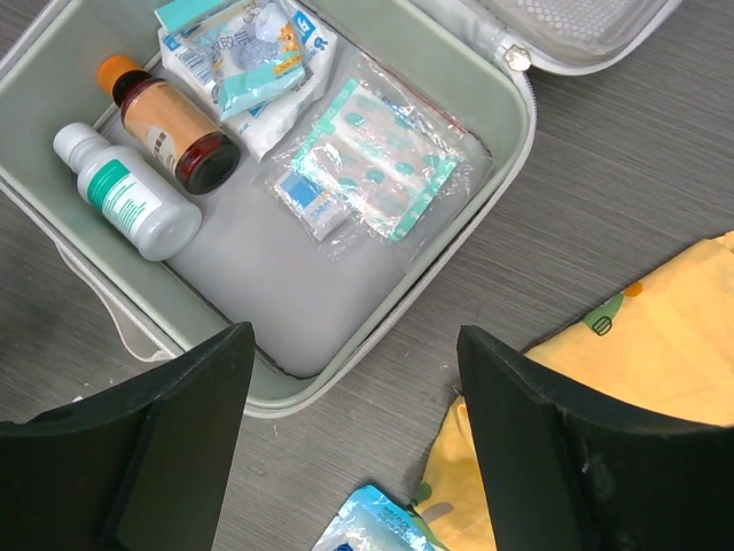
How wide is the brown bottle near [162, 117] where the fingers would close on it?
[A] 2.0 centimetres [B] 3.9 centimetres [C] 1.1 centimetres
[B]
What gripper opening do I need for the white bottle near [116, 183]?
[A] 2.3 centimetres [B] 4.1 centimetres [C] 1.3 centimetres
[B]
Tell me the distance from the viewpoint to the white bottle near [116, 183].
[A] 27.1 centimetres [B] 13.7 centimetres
[A]
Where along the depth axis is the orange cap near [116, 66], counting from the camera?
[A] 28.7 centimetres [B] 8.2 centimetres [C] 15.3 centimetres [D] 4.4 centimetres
[A]
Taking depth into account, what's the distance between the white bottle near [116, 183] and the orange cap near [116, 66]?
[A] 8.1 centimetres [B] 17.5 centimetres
[A]
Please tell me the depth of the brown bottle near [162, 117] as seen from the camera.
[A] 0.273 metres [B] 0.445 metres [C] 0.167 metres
[A]
